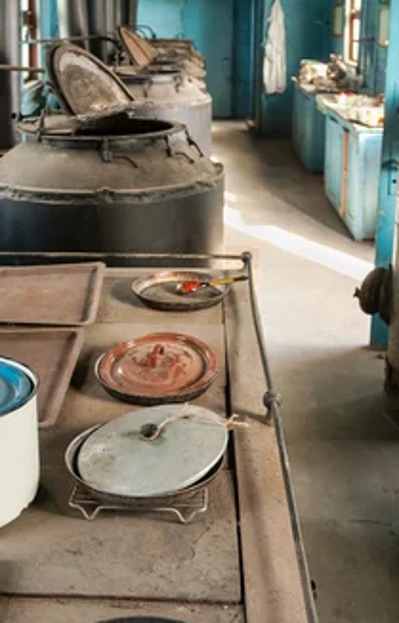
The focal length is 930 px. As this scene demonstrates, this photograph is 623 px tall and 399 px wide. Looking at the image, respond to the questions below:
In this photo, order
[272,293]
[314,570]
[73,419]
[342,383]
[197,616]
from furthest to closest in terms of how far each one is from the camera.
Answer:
[272,293], [342,383], [314,570], [73,419], [197,616]

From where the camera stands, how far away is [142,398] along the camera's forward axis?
252cm

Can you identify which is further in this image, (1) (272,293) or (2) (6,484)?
(1) (272,293)

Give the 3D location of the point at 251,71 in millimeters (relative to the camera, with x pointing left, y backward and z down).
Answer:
(-1008, -18235, -4704)

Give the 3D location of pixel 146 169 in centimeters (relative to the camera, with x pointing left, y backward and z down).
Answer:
(25, -430, -66)

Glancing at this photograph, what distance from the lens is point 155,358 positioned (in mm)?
2724

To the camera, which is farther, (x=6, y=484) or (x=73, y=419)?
(x=73, y=419)

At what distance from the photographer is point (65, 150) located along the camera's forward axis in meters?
4.33

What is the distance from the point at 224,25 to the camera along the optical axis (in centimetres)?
1859

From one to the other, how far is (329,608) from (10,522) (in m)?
1.95

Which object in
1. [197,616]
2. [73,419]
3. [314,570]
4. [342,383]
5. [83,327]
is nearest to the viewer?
[197,616]

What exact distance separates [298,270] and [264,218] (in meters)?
1.96

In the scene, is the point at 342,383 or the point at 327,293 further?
the point at 327,293

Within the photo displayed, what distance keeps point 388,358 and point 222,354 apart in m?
2.77

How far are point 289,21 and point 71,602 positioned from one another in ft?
42.8

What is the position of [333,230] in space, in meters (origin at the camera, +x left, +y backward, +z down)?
(-1.33, -9.29, -0.81)

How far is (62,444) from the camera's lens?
235 centimetres

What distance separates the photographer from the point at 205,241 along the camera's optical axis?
4.57 meters

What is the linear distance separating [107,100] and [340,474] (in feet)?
7.67

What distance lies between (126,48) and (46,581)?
7.99 m

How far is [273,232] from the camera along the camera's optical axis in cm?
923

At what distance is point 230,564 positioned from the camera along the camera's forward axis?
6.18ft

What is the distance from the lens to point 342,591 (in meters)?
3.69
